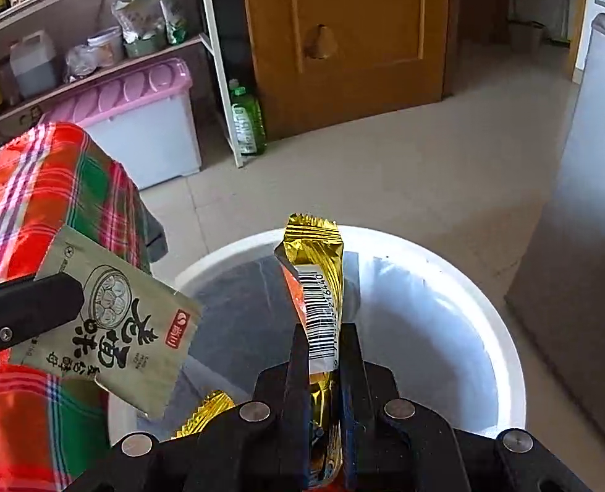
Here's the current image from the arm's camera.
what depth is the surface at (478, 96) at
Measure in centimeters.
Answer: 152.2
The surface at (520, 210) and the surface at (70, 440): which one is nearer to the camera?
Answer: surface at (70, 440)
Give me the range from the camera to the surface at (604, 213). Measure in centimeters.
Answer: 40.5
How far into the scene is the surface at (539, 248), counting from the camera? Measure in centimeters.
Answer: 56.6
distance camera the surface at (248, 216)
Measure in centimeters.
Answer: 103.9
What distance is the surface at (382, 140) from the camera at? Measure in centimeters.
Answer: 126.2
